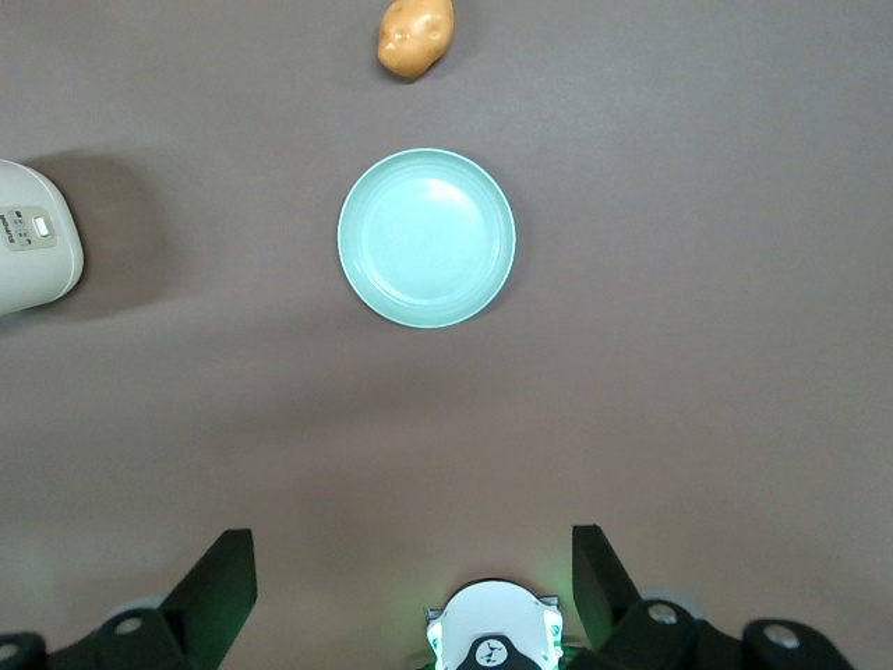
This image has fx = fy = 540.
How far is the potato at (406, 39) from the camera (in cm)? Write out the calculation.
Real span ≈ 7.2 cm
Endpoints: (378, 39), (451, 39)
Span in pixels = 451 - 378 = 73 px
Depth = focal length · real span / span in pixels = 540 · 7.2 / 73 = 53.3 cm
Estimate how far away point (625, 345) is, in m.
0.65
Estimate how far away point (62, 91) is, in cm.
58.8
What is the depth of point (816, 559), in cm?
72.2
